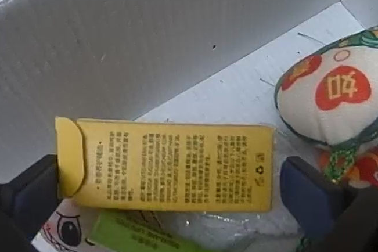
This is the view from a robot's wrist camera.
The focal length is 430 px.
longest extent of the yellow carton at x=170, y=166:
2.8 inches
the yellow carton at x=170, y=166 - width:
1.1 inches
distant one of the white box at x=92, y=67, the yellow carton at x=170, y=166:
the white box
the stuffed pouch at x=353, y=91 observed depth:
6.0 inches
